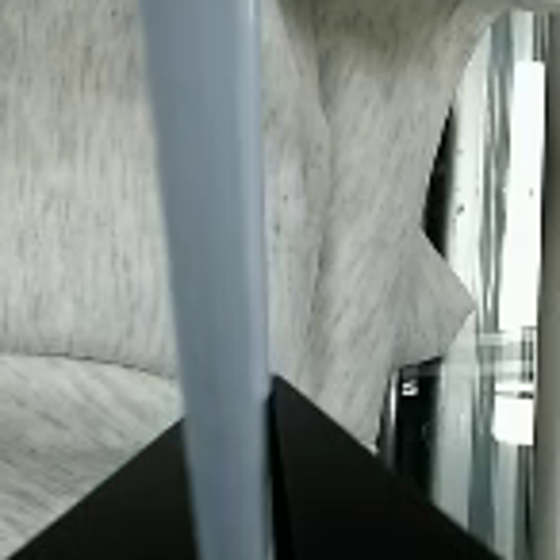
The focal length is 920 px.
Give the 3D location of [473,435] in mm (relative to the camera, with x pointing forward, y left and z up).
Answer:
(319, -66, -53)

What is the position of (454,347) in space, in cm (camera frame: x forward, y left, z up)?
(32.1, -6.0, -2.3)

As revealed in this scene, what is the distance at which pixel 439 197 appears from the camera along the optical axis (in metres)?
0.328

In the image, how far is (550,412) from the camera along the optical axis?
0.327 meters

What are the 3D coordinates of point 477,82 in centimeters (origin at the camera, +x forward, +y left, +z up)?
(33.9, -7.2, 7.2)

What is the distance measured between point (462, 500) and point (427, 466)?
1.7 centimetres

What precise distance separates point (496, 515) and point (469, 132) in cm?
13.5

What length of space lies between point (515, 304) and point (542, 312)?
0.011 metres

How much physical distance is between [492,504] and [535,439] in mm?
28

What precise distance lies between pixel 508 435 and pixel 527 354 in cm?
2.9

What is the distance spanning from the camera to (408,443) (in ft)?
1.021

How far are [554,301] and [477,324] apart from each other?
0.104ft

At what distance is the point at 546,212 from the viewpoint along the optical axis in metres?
0.339

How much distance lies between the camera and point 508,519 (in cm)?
31.7

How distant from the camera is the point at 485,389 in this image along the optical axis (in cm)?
32.2

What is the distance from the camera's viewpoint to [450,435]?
12.43 inches

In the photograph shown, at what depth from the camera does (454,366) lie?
0.320 metres

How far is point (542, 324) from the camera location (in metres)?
0.332
